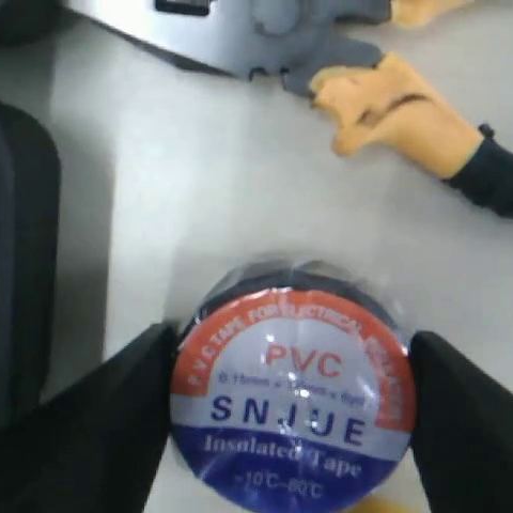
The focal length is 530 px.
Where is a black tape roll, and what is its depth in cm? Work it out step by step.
Pixel: (294, 402)
Endpoints: (171, 386), (414, 386)
Span in the image = 414 − 171 = 243 px
Real span ≈ 4.8 cm
Depth = focal length × real span / span in the image = 530 × 4.8 / 243 = 10.5 cm
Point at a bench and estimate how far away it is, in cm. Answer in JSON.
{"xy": [257, 182], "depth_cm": 11.8}
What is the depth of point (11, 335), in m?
0.102
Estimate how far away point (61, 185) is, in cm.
11.9
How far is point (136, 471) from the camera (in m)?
0.095
